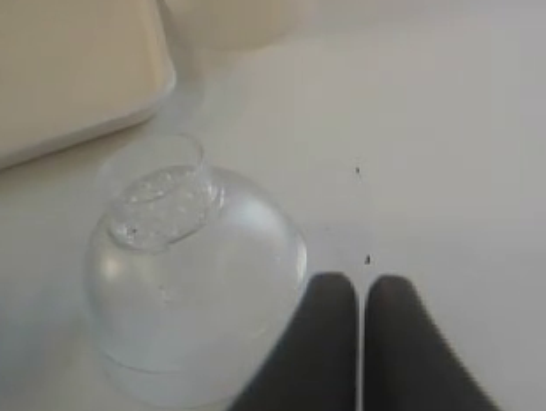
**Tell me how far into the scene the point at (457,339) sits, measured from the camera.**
320 mm

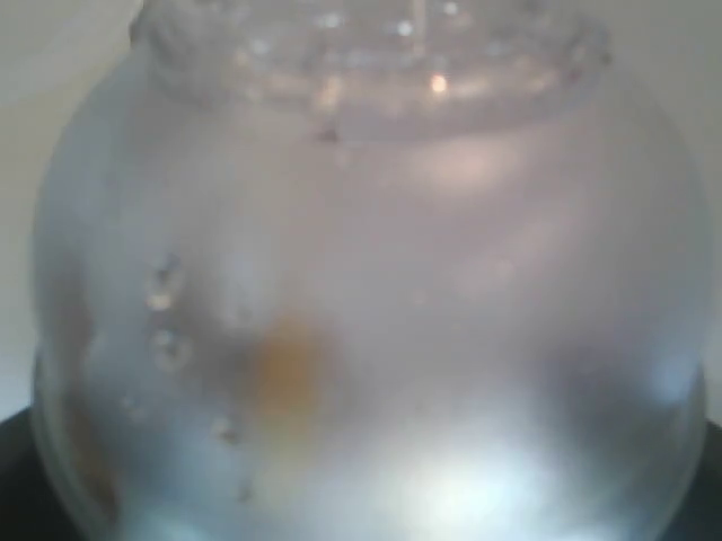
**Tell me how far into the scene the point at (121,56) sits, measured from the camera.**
286 mm

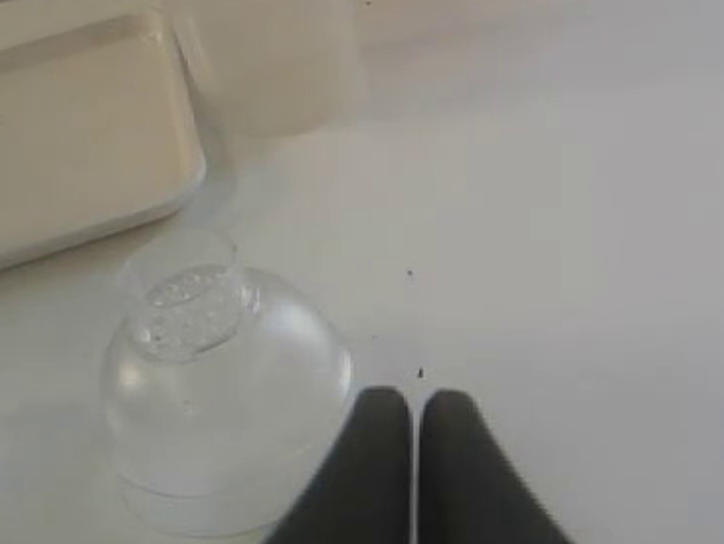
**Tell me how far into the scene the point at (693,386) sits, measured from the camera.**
330 mm

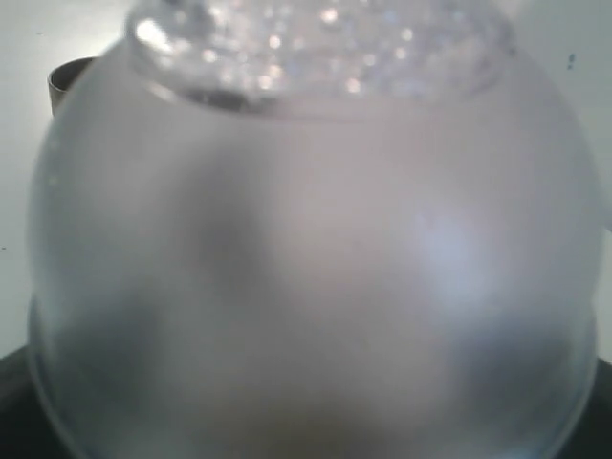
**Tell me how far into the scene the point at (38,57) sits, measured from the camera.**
550 mm

